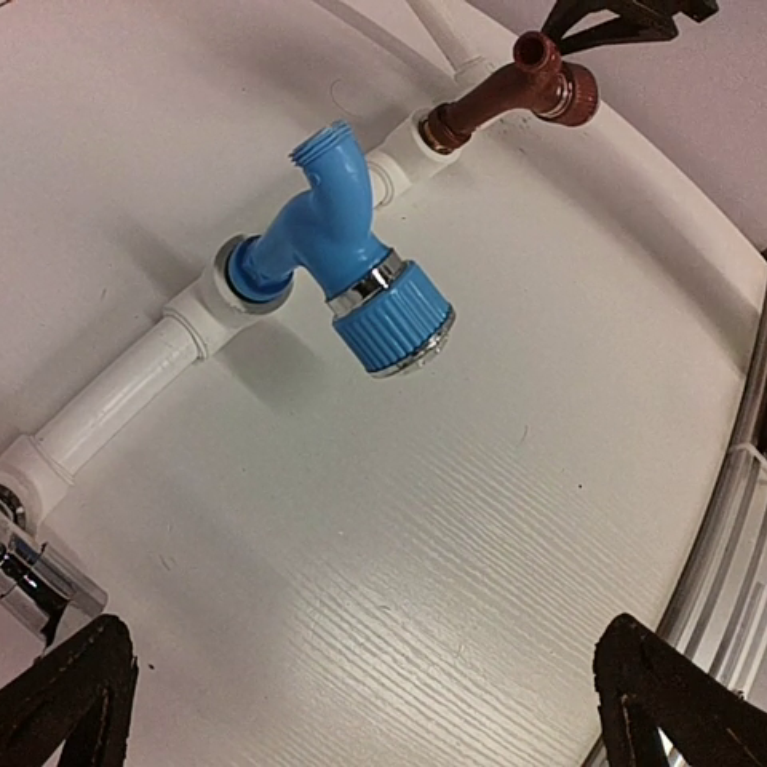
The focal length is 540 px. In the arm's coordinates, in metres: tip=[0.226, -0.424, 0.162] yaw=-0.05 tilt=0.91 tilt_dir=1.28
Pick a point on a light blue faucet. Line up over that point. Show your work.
Light blue faucet: at (392, 318)
Spot straight below the gripper: (268, 623)
Error right in the picture ≈ 0.022 m
Error up in the picture ≈ 0.100 m
Picture right, in the arm's axes = (cos(yaw), sin(yaw)) = (cos(-0.05), sin(-0.05)) = (0.999, -0.050)
Picture up, in the arm's axes = (-sin(yaw), cos(yaw)) = (0.050, 0.999)
Move = error right * picture right + error up * picture up = 0.022 * (0.999, -0.050) + 0.100 * (0.050, 0.999) = (0.027, 0.099) m
Goal = tip + move = (0.226, -0.424) + (0.027, 0.099) = (0.253, -0.325) m
Length of the move = sqrt(0.027^2 + 0.099^2) = 0.103 m
Lined up before moving (within 0.02 m)? 0.103 >= 0.02, so no
